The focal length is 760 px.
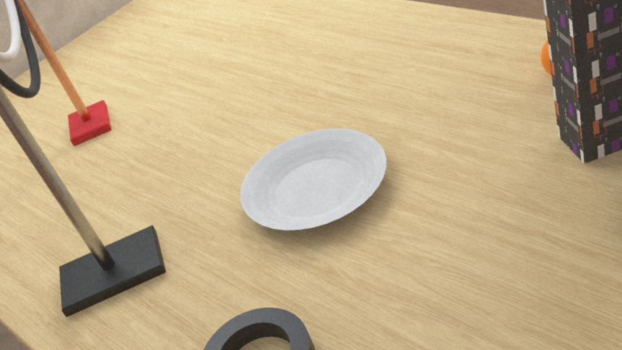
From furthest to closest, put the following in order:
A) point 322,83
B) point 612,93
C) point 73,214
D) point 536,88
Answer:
point 322,83
point 536,88
point 73,214
point 612,93

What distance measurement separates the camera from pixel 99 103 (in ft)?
4.156

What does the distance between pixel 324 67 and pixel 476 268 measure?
1.635 feet

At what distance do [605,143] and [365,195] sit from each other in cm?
27.3

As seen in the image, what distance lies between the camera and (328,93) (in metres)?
1.115

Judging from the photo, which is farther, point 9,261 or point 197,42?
point 197,42

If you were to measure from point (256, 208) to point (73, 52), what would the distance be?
2.475 feet

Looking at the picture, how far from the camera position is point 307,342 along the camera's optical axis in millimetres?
737

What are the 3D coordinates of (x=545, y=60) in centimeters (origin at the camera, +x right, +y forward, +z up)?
(29.7, 95.8, 14.6)

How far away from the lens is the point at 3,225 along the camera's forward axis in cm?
109.5

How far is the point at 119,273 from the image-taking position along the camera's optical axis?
2.999 feet

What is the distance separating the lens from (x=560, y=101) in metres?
0.846

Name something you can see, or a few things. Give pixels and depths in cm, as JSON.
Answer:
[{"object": "plate", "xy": [313, 178], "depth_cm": 96.3}]

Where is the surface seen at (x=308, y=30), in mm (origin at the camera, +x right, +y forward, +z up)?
(-5, 1283, 245)

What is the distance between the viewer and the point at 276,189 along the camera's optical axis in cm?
96.9

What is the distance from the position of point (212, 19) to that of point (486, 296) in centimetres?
87.3

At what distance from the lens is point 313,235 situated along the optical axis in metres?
0.888

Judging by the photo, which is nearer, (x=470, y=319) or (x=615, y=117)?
(x=470, y=319)
